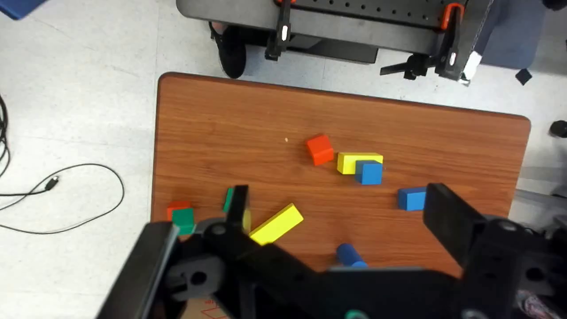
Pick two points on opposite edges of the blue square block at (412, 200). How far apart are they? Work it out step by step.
Actual size ~ 3.5 cm
Opposite edges: (412, 188), (412, 210)
Size in pixels = 210 - 188 = 22 px
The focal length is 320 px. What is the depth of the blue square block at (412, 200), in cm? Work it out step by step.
Distance = focal length * actual size / size in pixels = 320 * 3.5 / 22 = 50.9 cm
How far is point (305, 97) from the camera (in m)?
0.49
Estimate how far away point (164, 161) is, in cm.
48.3
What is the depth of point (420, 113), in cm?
51.8
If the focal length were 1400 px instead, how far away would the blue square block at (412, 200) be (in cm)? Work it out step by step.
Distance = focal length * actual size / size in pixels = 1400 * 3.5 / 22 = 222.7 cm
